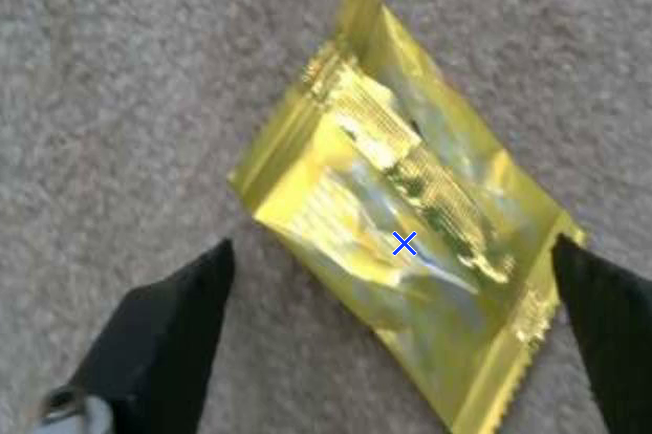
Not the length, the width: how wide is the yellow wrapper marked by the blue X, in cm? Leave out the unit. 5.0
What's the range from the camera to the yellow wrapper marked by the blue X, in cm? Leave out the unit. 11.9
